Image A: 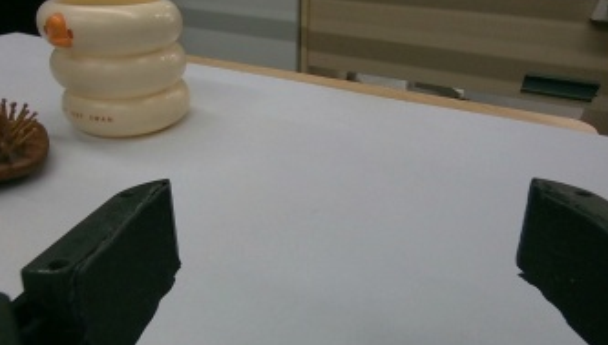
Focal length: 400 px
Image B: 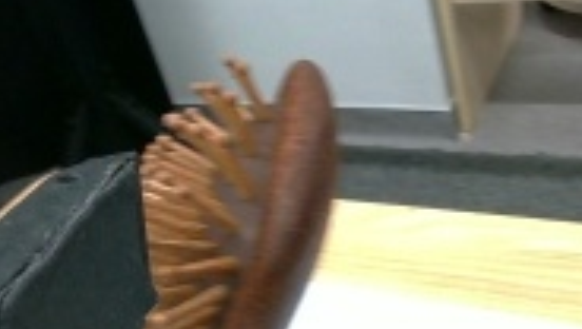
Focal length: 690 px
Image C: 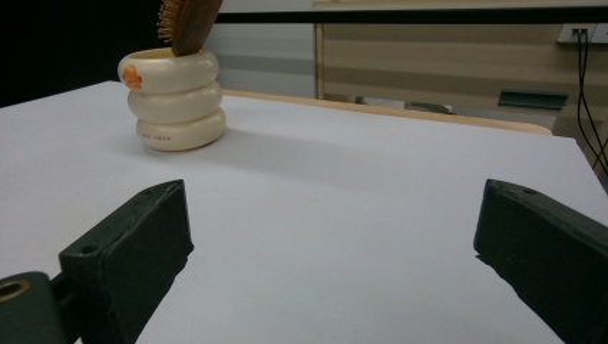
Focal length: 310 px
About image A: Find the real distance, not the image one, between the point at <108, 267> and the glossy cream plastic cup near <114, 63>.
Approx. 26.3cm.

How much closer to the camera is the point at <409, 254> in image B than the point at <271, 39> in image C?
110.3cm.

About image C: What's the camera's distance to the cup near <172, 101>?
Approx. 31.6cm.

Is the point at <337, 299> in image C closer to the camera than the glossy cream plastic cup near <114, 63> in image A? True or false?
True.

